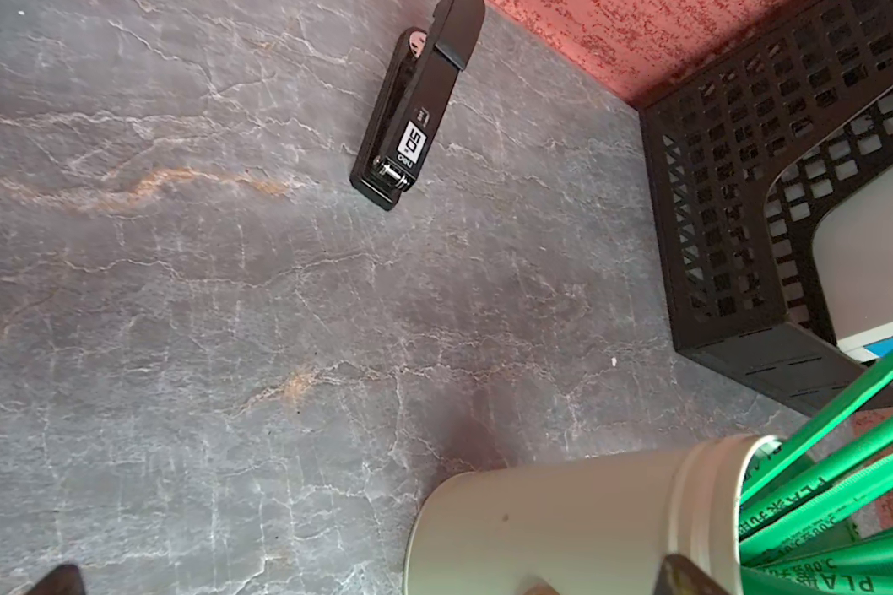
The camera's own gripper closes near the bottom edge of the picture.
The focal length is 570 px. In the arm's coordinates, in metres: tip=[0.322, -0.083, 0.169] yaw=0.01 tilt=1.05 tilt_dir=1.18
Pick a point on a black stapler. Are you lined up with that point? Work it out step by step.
Black stapler: pixel (430, 53)
Where the gripper would land if it went straight down: (130, 576)
Gap right in the image ≈ 0.116 m
Gap up in the image ≈ 0.267 m
Image right, in the arm's axes = (cos(yaw), sin(yaw)) = (cos(0.01), sin(0.01)) = (1.000, 0.010)
Image up, in the arm's axes = (-sin(yaw), cos(yaw)) = (-0.010, 1.000)
Move = gap right × image right + gap up × image up = 0.116 × (1.000, 0.010) + 0.267 × (-0.010, 1.000) = (0.113, 0.268) m
Target = tip + move = (0.322, -0.083) + (0.113, 0.268) = (0.435, 0.185) m
Distance to move = √(0.113² + 0.268²) = 0.291 m
Lined up (within 0.02 m)? 0.291 ≥ 0.02, so no
